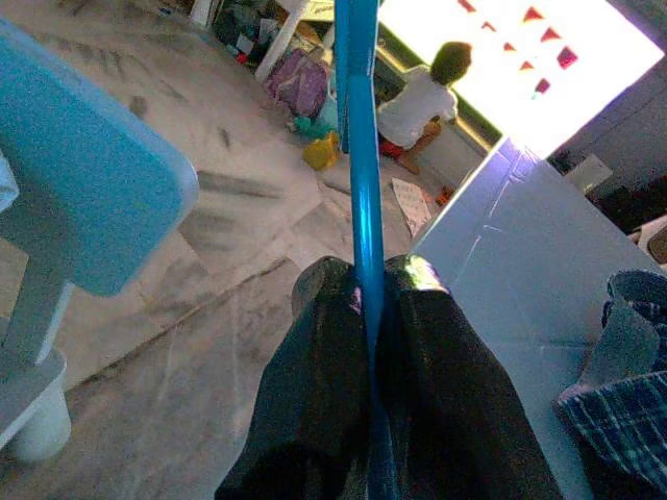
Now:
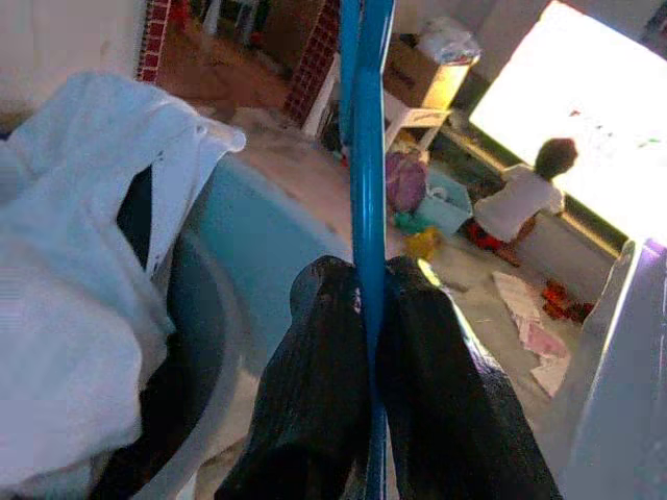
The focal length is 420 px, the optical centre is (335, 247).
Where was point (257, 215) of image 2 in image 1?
[64, 115]
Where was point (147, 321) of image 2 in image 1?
out of view
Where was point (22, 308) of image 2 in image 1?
out of view
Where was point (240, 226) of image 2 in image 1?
[45, 129]
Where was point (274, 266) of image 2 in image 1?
[95, 177]
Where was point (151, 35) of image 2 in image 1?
out of view
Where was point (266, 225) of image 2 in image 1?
[77, 128]
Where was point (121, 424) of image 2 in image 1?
out of view
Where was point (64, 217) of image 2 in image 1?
out of view
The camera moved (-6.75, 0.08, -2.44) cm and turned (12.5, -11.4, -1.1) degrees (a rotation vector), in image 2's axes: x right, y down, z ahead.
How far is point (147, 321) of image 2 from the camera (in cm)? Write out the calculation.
Match in image 1: out of view, so can't triangulate
Depth by eye ≈ 32.9 cm
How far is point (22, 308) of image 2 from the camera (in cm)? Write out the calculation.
Match in image 1: out of view, so can't triangulate
Depth by eye ≈ 22.0 cm
